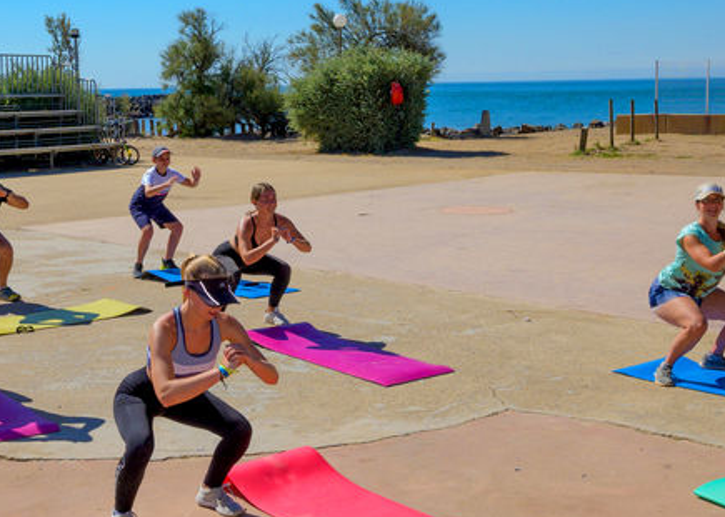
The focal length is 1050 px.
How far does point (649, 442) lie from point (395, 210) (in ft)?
37.6

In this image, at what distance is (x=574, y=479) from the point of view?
5742 mm

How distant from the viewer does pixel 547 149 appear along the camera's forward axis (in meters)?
35.2

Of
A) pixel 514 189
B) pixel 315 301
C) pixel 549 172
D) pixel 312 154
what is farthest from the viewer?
pixel 312 154

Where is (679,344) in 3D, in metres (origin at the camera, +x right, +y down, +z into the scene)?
(2.11, 0.57, 7.48)

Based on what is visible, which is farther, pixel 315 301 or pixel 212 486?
pixel 315 301

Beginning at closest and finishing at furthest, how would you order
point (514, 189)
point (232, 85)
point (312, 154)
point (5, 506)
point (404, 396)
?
point (5, 506) < point (404, 396) < point (514, 189) < point (312, 154) < point (232, 85)

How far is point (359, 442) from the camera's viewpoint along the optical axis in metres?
6.25

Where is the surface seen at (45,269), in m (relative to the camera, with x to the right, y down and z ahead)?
(-3.66, 0.13, 11.82)

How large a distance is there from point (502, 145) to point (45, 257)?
25794 mm

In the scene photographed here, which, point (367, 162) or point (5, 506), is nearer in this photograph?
point (5, 506)

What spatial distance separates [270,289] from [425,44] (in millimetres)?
40785

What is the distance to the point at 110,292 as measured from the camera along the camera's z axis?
10.5 m

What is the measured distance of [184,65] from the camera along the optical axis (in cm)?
3874

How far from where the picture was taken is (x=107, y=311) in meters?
9.49

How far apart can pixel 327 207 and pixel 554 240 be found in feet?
16.0

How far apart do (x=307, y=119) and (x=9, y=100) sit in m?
9.28

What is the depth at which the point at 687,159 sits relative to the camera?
29481 millimetres

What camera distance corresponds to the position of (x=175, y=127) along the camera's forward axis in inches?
1575

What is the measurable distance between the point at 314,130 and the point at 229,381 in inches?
1013

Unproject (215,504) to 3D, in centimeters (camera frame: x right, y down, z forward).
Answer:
(-74, 122, 523)

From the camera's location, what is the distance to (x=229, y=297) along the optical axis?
5105 mm

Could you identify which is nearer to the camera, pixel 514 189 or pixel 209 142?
pixel 514 189
